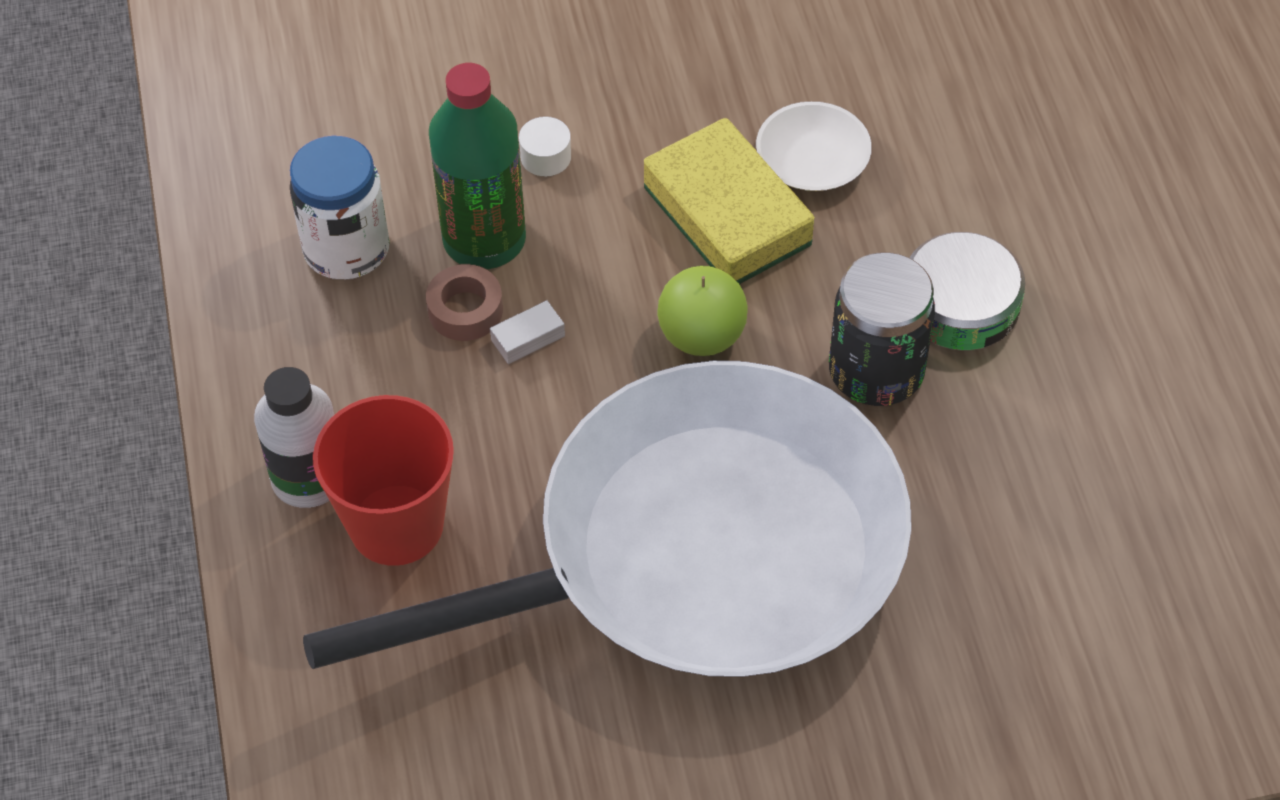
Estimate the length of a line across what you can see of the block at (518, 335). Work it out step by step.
Physical size ≈ 5.0 cm
Endpoints: (496, 347), (558, 316)
Apparent size = √((558 - 496)² + (347 - 316)²) = 69 px
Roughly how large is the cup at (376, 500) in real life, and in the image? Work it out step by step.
Physical size ≈ 10.9 cm
Endpoints: (368, 558), (391, 395)
Apparent size = √((391 - 368)² + (558 - 395)²) = 165 px
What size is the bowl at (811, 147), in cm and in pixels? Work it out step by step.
Physical size ≈ 7.4 cm
Endpoints: (779, 176), (850, 113)
Apparent size = √((850 - 779)² + (176 - 113)²) = 95 px
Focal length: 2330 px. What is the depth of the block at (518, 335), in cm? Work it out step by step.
Distance from the camera = focal length × physical size / apparent size = 2330 × 5.0 / 69 = 168.8 cm
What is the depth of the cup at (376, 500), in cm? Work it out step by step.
Distance from the camera = focal length × physical size / apparent size = 2330 × 10.9 / 165 = 153.9 cm
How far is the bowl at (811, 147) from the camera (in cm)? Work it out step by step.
Distance from the camera = focal length × physical size / apparent size = 2330 × 7.4 / 95 = 181.5 cm
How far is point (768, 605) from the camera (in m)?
1.527
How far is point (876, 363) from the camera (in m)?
1.570
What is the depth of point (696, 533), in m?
1.558
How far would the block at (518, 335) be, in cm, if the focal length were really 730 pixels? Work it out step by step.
Distance from the camera = focal length × physical size / apparent size = 730 × 5.0 / 69 = 52.9 cm
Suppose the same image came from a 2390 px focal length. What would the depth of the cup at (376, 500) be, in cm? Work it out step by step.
Distance from the camera = focal length × physical size / apparent size = 2390 × 10.9 / 165 = 157.9 cm
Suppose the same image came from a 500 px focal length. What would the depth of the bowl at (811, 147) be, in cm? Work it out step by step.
Distance from the camera = focal length × physical size / apparent size = 500 × 7.4 / 95 = 38.9 cm
